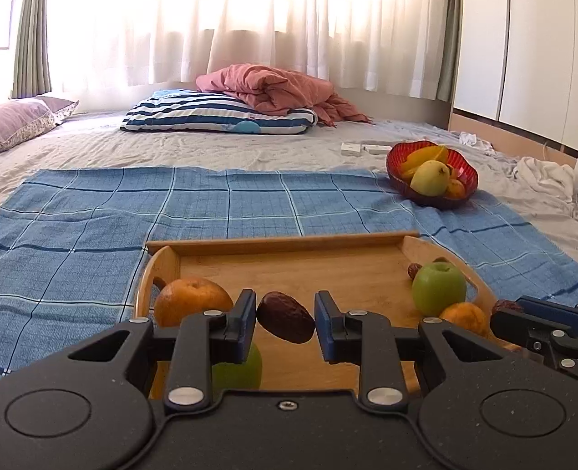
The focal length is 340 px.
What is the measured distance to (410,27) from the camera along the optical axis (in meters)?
1.52

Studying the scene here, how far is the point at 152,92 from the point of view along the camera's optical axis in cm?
143.6

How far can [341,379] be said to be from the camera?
0.26 metres

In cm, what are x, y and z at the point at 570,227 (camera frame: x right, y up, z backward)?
(65.3, 0.6, -58.5)

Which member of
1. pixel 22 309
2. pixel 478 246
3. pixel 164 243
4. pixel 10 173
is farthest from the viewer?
pixel 10 173

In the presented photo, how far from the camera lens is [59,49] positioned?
118.7 cm

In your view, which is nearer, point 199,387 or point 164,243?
point 199,387

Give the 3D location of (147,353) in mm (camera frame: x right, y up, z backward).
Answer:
(-40, -34, -86)

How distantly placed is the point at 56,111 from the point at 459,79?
1.98 m

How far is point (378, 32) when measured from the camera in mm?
1503

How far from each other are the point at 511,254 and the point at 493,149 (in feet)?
3.45

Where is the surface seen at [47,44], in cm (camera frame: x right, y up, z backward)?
(-116.5, 89.3, -112.5)

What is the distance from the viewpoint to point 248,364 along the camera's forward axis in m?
0.21

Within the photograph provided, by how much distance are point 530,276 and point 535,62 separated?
3.787ft

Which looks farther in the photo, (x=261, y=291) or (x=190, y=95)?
(x=190, y=95)

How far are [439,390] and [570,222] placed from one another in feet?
2.78

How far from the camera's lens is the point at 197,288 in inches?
10.11

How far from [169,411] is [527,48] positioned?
1613mm

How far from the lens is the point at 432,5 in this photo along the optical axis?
57.86 inches

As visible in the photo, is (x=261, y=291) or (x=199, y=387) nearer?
(x=199, y=387)

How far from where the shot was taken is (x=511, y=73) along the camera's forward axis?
1130 mm

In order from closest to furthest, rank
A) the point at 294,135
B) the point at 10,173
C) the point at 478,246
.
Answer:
the point at 478,246
the point at 10,173
the point at 294,135

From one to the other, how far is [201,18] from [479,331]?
1.64 meters
